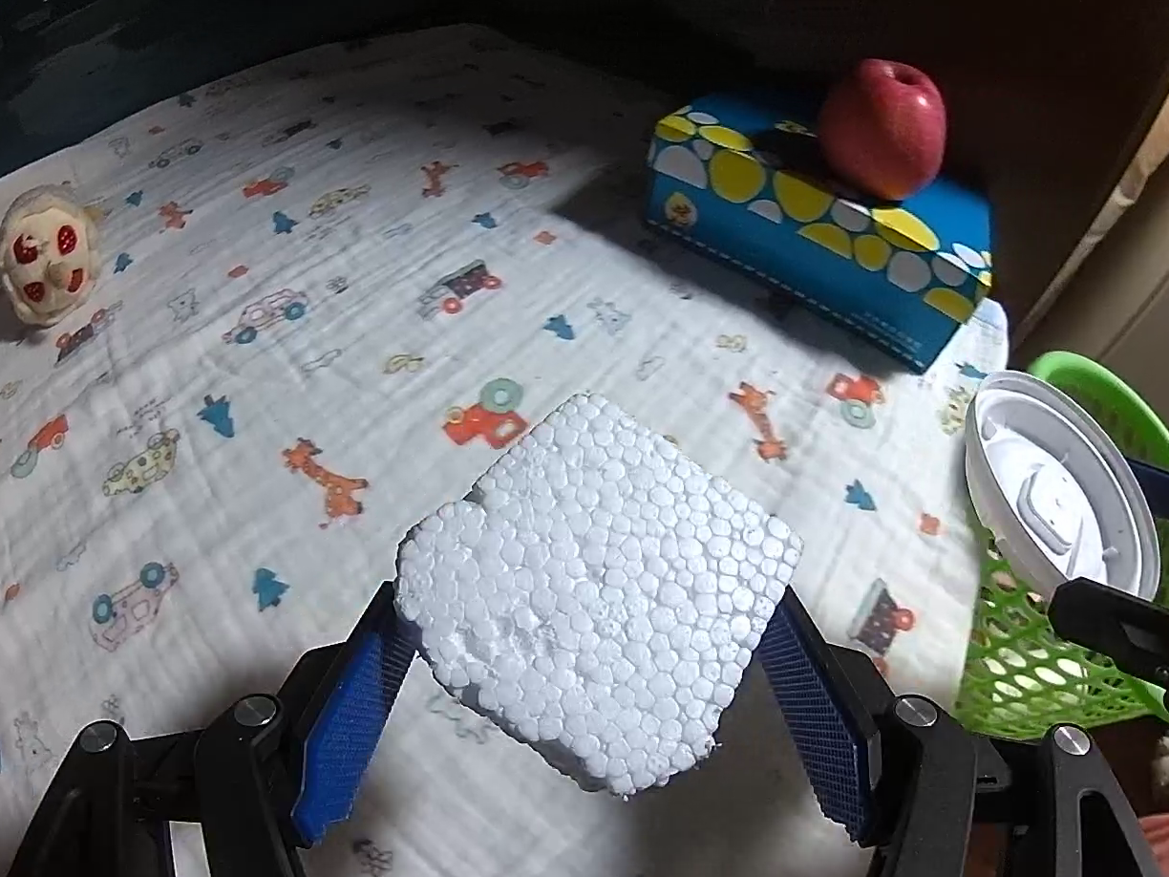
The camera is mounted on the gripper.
Ignore everything else; how wide is the white styrofoam block at <598, 602> in inches?
Approximately 2.3 inches.
Which of the tablecloth at <297, 358> and the lid at <1061, 492> is at the greater distance from the camera?
The tablecloth.
Find the depth of the white styrofoam block at <598, 602>. Use inches.
Approximately 3.8 inches.
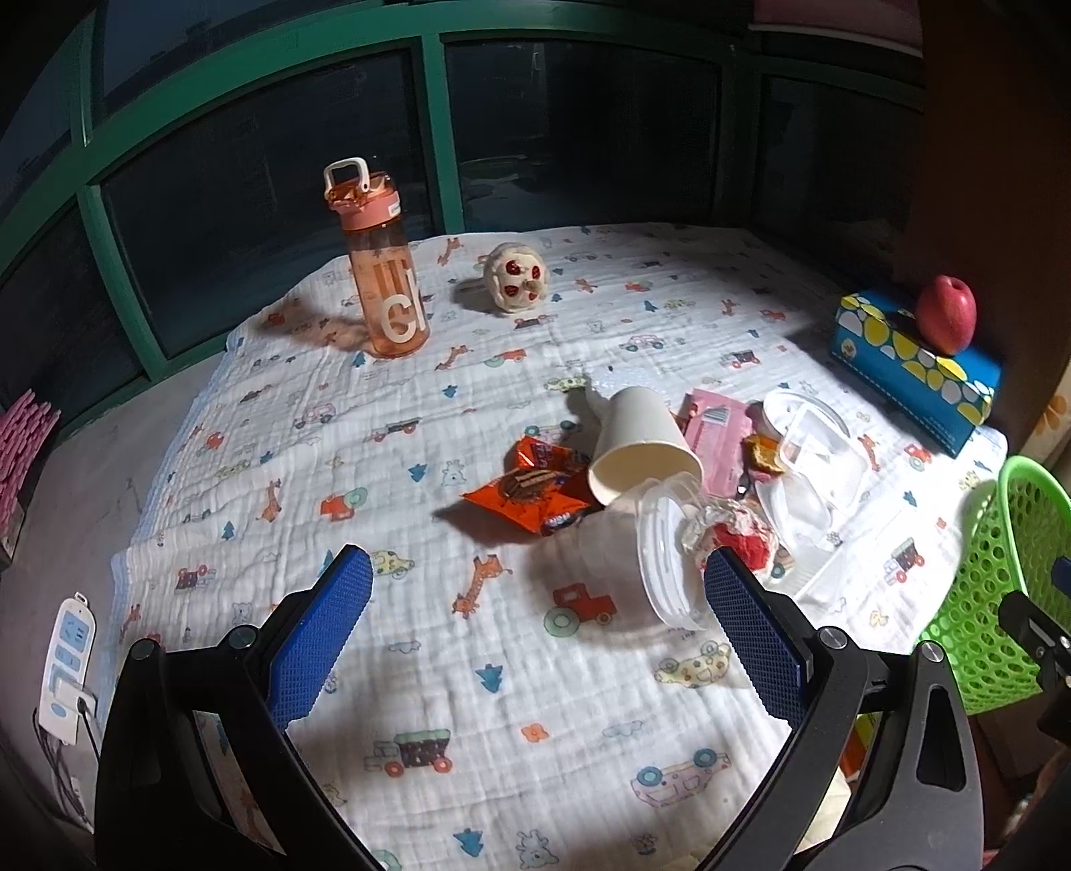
Which of the small spotted toy at <516, 279> and the tipped paper cup at <640, 446> is at the greater distance from the camera?
The small spotted toy.
Find the depth of the pink packet at <717, 429>. Use inches.
Approximately 12.7 inches.
